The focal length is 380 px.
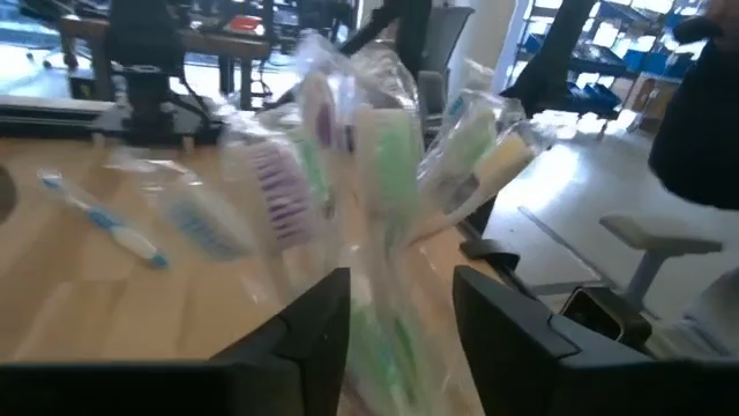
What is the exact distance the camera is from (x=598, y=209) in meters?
2.67

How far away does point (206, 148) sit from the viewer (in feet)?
1.72

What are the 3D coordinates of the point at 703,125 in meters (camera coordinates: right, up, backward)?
(0.443, 0.115, -0.493)

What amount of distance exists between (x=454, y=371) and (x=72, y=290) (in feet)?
0.91

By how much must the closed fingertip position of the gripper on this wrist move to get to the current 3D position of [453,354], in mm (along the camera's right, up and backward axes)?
(48, -83, -158)

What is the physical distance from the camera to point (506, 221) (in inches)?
90.91

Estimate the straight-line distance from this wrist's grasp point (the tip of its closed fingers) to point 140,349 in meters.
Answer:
0.21

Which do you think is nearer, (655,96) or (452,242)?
(452,242)

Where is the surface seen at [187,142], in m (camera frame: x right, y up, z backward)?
(-0.252, 0.094, -0.510)

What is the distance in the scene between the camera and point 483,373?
8.5 centimetres

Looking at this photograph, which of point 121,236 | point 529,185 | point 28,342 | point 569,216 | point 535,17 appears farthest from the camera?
point 535,17

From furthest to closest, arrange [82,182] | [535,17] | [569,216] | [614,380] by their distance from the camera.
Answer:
[535,17] → [569,216] → [82,182] → [614,380]

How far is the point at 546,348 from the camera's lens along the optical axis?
0.202ft

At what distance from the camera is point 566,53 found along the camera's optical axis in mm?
588

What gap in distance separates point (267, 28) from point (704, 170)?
1.87m

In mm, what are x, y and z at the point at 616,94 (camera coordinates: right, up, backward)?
(2941, 1412, -4456)

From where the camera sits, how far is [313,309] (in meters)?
0.08

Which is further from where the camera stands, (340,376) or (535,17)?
(535,17)

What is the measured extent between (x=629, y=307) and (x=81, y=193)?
0.50m

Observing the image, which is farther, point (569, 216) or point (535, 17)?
point (535, 17)

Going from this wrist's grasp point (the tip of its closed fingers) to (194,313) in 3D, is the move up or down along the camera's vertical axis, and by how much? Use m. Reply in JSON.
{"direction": "down", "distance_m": 0.054}

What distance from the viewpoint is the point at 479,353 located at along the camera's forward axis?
0.285 feet

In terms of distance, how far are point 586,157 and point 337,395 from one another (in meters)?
4.29

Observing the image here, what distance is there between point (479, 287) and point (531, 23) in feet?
15.43

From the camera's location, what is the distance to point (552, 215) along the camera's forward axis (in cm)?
248.6

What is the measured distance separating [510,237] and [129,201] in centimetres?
205.7

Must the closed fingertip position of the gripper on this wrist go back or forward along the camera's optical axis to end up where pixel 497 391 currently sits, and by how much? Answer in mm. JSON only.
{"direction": "back", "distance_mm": 31}
